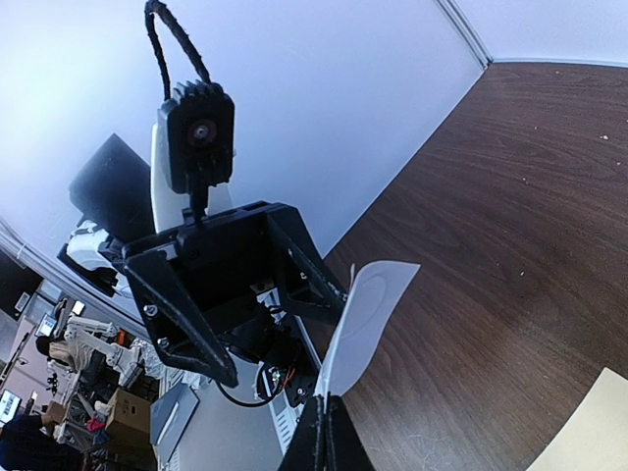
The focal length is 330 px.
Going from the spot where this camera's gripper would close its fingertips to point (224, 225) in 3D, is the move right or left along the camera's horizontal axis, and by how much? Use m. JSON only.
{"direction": "left", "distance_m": 0.054}

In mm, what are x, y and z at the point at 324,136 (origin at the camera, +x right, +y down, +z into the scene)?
(11, -192, 644)

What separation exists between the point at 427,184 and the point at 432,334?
28.4 centimetres

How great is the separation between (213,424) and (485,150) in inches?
29.50

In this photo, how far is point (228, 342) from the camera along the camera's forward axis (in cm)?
46.3

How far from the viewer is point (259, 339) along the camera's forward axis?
48.4 centimetres

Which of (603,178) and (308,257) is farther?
(603,178)

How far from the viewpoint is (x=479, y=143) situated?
524 millimetres

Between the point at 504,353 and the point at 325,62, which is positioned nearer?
the point at 504,353

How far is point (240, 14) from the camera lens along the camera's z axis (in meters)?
0.510

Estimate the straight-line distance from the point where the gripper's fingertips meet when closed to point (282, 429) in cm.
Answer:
45.7

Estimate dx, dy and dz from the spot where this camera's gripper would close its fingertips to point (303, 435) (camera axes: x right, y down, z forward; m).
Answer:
(-0.005, -0.007, -0.023)

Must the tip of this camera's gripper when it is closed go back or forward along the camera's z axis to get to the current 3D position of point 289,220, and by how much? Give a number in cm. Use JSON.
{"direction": "forward", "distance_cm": 9.6}

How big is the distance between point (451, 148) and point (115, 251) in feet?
1.842

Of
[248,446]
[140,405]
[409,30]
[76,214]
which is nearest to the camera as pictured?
[248,446]

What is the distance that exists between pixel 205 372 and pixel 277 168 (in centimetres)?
53.4

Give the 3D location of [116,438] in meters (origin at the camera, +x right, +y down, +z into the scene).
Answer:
(-1.755, 1.773, 2.135)

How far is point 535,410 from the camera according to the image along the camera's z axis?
9.58 inches

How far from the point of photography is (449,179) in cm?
53.3

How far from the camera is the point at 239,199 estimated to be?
0.634 metres

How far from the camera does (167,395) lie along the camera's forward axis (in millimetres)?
752

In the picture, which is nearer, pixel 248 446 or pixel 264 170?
pixel 248 446

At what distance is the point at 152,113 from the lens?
52.3cm

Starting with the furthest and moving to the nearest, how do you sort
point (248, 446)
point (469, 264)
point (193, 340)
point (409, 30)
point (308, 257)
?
point (409, 30), point (248, 446), point (469, 264), point (308, 257), point (193, 340)

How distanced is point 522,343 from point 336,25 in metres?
0.625

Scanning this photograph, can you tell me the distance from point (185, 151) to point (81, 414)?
3885 mm

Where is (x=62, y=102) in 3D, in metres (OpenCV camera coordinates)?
(-0.473, -0.241, 0.454)
